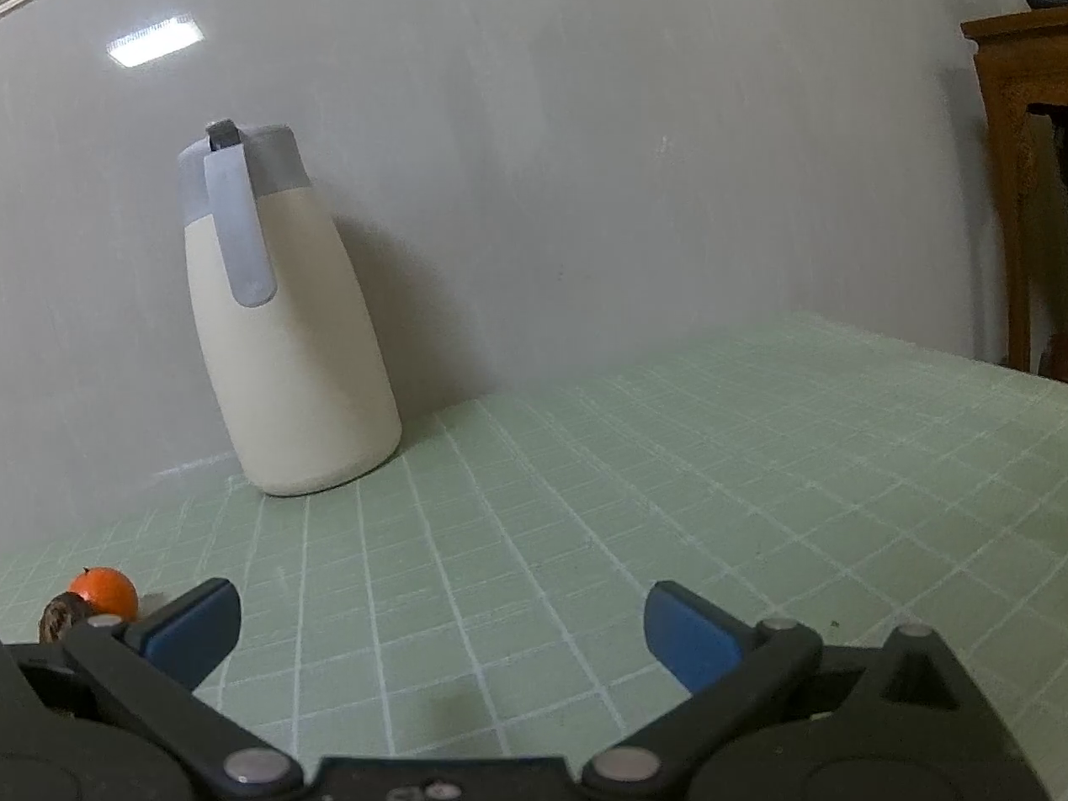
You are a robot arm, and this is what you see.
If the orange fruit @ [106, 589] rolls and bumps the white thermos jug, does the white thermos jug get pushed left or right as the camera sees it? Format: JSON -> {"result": "right"}
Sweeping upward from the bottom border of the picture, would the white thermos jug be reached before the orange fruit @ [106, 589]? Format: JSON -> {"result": "no"}
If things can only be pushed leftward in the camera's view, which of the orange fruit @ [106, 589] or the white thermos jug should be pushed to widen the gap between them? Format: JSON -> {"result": "the orange fruit"}
